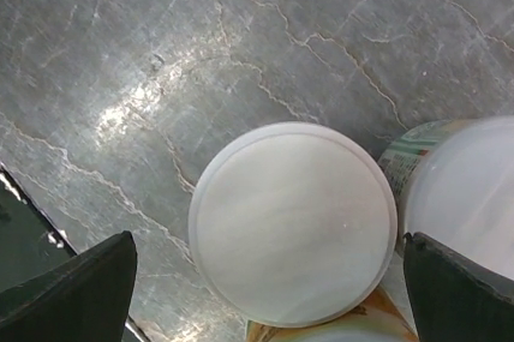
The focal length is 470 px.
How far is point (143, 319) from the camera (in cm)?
22.8
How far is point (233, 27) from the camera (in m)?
0.21
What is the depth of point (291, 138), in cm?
14.2
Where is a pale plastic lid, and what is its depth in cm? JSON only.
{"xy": [293, 210], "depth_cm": 14.3}
